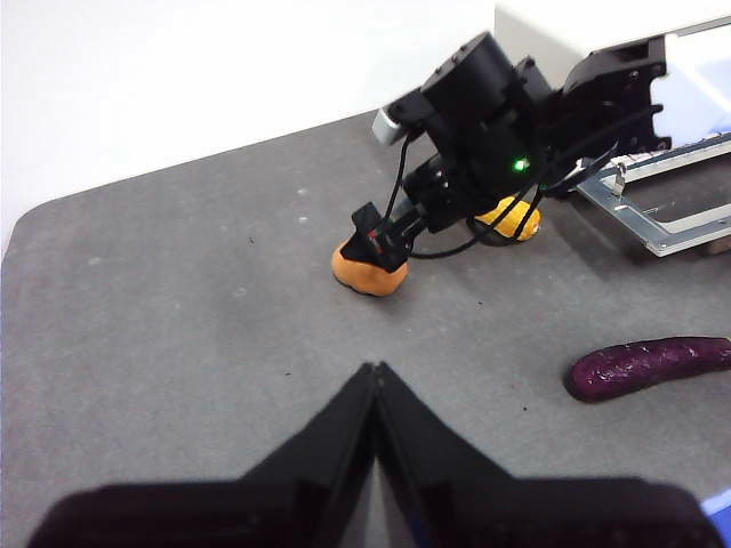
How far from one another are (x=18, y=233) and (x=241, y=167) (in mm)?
344

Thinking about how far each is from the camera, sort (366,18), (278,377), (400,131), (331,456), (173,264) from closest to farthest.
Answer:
(331,456)
(400,131)
(278,377)
(173,264)
(366,18)

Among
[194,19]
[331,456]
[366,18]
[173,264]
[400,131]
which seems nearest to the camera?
[331,456]

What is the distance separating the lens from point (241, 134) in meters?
0.89

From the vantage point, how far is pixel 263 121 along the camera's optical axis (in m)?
0.89

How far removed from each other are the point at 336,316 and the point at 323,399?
10.6cm

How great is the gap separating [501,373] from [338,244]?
276 mm

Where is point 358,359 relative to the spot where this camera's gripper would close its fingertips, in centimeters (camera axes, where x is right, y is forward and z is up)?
(-1.7, 40.2, -5.6)

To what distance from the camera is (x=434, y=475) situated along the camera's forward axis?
78 mm

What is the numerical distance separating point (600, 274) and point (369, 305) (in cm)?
25.4

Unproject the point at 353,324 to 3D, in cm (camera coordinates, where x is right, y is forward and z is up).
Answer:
(-2.2, 56.0, -5.4)

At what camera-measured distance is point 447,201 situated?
1.439 feet

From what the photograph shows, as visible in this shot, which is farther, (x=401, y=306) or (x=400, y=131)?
(x=401, y=306)

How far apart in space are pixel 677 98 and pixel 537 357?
259 mm

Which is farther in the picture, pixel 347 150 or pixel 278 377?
pixel 347 150

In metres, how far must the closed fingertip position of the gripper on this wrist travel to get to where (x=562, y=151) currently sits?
0.32

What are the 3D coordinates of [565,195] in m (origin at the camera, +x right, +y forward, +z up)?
(0.249, 0.675, 0.103)

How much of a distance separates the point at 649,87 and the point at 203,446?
451 mm

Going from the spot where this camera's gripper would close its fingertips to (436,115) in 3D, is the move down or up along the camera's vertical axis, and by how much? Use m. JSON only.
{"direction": "up", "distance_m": 0.152}

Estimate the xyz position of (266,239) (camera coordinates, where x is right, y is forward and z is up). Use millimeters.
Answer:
(-144, 693, 48)

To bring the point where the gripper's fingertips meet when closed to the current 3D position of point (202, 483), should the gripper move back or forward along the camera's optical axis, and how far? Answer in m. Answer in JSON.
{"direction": "back", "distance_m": 0.065}

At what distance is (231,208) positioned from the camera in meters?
0.76

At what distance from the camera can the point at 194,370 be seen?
54.1 cm

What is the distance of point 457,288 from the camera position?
57.9cm

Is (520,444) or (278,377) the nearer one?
(520,444)

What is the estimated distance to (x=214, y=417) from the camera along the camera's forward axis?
0.49 metres

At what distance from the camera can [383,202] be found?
722mm
